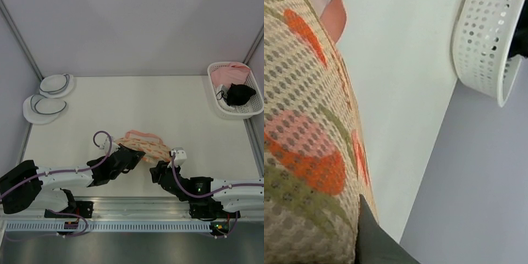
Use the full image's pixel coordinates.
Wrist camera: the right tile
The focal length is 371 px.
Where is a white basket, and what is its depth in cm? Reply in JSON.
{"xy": [480, 42], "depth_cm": 53.3}
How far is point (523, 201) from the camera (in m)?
0.653
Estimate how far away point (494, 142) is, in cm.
69.1
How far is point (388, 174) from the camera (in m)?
0.499
